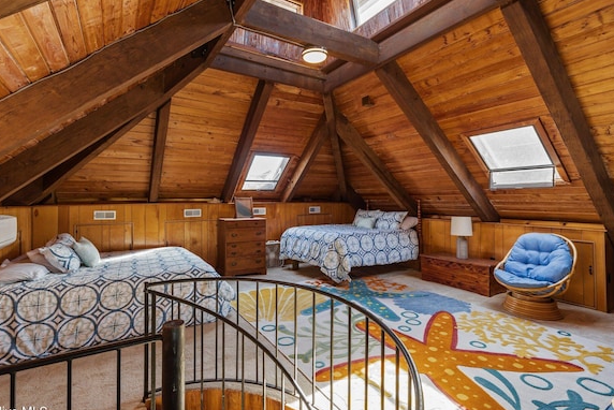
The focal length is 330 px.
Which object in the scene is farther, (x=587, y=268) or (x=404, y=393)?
(x=587, y=268)

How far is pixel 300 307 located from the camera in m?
3.77

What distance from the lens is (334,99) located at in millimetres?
4756

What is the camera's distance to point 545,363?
258 cm

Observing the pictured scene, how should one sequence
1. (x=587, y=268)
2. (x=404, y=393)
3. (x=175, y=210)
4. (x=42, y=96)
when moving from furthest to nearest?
(x=175, y=210), (x=587, y=268), (x=404, y=393), (x=42, y=96)

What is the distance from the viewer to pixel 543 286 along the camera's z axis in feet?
11.3

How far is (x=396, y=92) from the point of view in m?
3.68

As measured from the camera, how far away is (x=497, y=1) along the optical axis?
2474 mm

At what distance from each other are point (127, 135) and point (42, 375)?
2736mm

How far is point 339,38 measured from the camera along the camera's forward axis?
317 centimetres

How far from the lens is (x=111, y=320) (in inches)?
106

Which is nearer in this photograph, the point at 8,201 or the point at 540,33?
the point at 540,33

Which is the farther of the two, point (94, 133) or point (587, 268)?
point (587, 268)

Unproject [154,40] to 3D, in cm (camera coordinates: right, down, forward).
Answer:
(-102, -110, 212)

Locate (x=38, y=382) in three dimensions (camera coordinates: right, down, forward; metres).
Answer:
(-1.85, 1.22, 2.18)

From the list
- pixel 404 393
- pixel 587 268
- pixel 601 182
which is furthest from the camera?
pixel 587 268

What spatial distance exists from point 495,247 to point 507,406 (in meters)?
3.14

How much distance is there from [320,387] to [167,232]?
3.72 metres

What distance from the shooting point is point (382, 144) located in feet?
16.2

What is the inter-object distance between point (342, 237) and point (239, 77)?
257 centimetres

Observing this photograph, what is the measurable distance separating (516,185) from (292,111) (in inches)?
121

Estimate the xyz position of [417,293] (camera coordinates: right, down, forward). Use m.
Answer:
(1.45, 1.17, 4.39)

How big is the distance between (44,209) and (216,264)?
8.17ft
